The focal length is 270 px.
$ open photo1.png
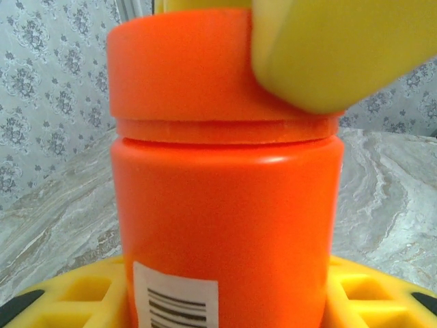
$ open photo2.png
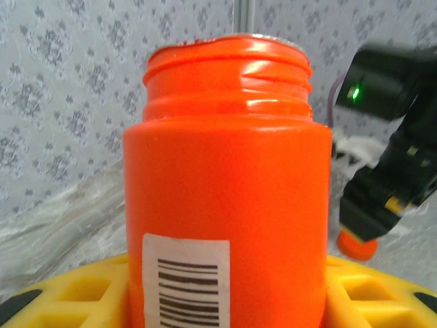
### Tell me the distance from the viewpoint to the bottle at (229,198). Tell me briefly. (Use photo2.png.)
Approximately 47 mm.

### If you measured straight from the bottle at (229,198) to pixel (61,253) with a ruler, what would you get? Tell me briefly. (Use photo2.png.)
My estimate is 418 mm.

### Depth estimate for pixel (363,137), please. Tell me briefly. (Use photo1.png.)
548 mm from the camera.

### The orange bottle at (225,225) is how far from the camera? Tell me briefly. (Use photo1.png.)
The camera is 46 mm from the orange bottle at (225,225).

